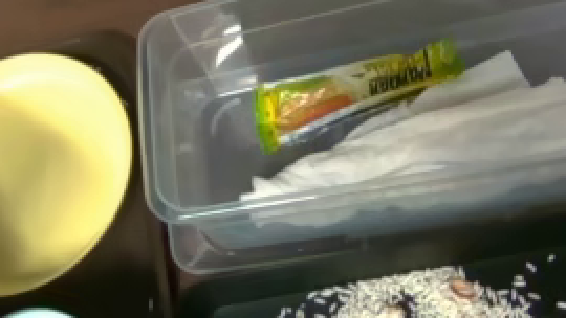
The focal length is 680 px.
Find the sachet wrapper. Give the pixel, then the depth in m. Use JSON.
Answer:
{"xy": [361, 86], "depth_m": 0.441}

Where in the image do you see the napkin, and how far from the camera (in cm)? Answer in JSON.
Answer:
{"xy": [430, 141], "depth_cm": 42.7}

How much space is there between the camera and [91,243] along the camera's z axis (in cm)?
44.3

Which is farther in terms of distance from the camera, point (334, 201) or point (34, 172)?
point (34, 172)

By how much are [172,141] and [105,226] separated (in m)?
0.10

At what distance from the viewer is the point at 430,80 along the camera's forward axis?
442 mm

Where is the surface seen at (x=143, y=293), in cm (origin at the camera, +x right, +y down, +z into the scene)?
(-9.1, 8.8, 43.7)

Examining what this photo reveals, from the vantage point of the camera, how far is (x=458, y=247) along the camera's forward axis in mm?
415

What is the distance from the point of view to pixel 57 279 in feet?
1.47

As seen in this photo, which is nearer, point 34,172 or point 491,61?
point 491,61

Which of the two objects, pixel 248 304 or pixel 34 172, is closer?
pixel 248 304

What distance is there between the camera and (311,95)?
44.1 cm

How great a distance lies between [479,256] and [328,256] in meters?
0.09

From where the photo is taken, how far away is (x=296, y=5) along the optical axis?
0.41 meters

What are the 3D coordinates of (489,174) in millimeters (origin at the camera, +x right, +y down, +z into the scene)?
(97, 7, 348)

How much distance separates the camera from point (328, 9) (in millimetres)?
413

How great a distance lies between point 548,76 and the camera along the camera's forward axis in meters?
0.45

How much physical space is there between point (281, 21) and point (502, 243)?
0.593 feet

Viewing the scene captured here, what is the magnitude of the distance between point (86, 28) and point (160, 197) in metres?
0.22
